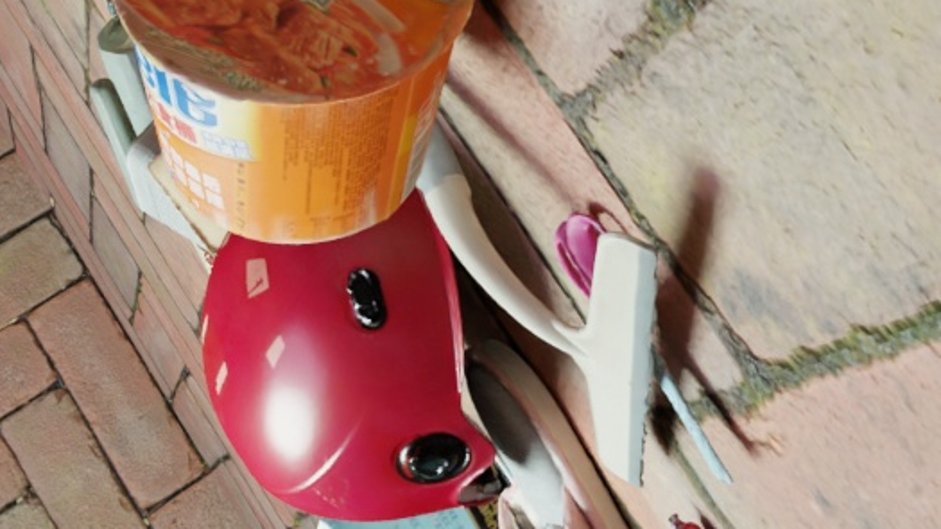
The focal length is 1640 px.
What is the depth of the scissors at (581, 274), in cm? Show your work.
Edges: (560, 223), (732, 480)
Real size across the view ≈ 13.5 cm
Size in the image = √((732 − 560)² + (480 − 223)²) = 309 px
Depth = focal length × real size ÷ size in the image = 1640 × 13.5 ÷ 309 = 71.7 cm
